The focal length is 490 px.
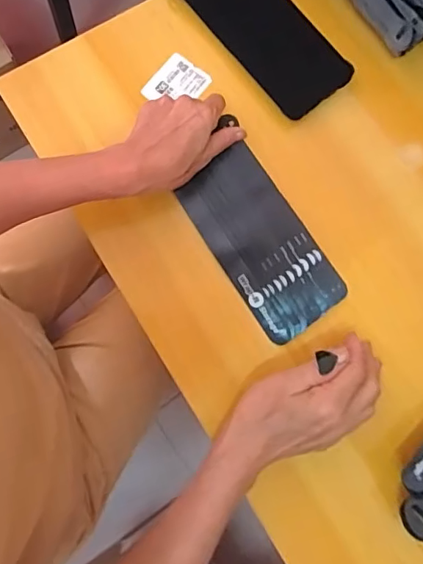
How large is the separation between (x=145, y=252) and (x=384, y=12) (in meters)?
0.32

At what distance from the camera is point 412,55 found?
489 millimetres

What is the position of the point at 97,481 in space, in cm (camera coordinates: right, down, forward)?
(-11.1, 17.6, 50.9)

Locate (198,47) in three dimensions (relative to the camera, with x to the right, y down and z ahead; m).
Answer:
(-0.013, -0.243, 0.460)

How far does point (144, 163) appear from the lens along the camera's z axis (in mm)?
382

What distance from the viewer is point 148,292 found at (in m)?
0.45

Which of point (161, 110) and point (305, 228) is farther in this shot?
point (305, 228)

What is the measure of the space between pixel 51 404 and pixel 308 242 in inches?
10.49

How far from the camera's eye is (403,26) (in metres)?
0.42

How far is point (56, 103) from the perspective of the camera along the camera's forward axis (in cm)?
45.2

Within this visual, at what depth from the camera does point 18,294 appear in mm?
517

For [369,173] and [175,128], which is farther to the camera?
[369,173]

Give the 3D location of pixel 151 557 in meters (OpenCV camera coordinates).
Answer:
(-0.044, 0.178, 0.386)

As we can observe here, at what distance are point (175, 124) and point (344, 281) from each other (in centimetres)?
21.0

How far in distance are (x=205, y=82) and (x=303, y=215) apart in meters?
0.16

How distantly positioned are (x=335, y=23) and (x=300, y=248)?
0.24 meters

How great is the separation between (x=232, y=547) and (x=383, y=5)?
32.98 inches

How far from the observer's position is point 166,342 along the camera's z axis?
1.458 ft

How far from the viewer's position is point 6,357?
41.2 centimetres

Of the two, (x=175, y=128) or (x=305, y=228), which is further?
(x=305, y=228)

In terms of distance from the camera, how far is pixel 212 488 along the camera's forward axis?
0.39 metres
